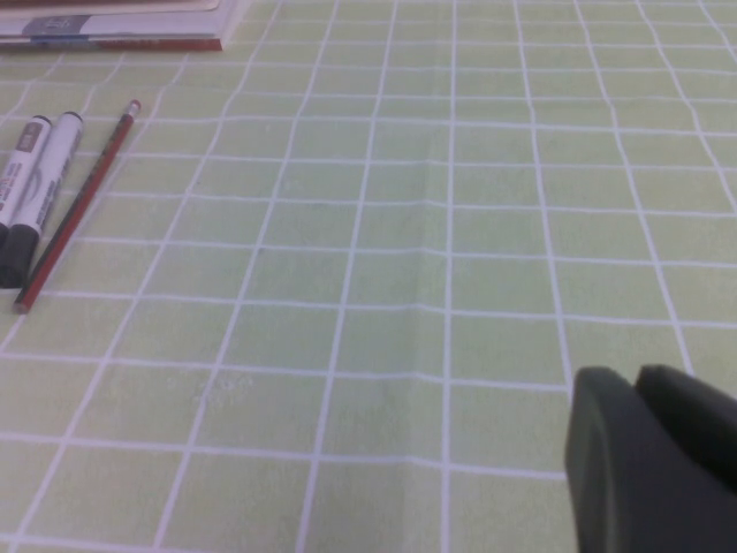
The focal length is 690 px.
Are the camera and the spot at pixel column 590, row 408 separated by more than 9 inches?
no

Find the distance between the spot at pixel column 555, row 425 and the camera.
~10.3 inches

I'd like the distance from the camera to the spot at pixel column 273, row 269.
~13.2 inches

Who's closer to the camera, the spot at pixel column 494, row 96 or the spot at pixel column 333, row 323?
the spot at pixel column 333, row 323

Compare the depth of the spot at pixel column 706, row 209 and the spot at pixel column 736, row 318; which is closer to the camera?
the spot at pixel column 736, row 318

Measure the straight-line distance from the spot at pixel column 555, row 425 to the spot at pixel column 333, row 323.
~4.0 inches

